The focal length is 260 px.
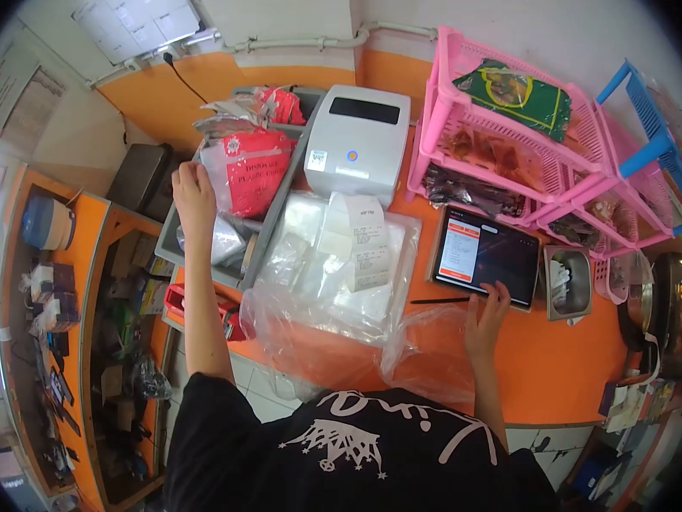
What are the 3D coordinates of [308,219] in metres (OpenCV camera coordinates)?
(-0.066, -0.074, 0.526)

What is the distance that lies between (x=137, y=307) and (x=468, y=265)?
1491mm

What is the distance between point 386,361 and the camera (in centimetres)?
45.1

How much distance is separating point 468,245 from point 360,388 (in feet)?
1.251

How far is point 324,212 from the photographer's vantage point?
0.526m

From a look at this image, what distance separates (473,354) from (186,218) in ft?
1.659

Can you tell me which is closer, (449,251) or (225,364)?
(225,364)

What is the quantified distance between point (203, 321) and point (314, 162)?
324mm

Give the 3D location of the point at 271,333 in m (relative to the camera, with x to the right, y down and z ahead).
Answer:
(-0.121, 0.135, 0.433)

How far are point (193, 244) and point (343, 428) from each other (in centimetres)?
30.3

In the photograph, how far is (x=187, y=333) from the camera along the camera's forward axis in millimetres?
318

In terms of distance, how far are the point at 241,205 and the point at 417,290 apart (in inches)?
15.42

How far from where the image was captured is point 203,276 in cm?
32.7

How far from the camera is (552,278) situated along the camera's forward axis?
1.424 feet

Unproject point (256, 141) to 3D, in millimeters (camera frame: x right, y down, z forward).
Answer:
(-147, -200, 408)

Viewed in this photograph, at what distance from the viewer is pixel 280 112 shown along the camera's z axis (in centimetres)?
54.2

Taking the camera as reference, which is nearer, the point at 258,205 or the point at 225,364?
the point at 225,364

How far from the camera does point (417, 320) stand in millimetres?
492

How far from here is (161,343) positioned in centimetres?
125.5

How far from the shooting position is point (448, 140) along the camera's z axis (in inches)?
16.66
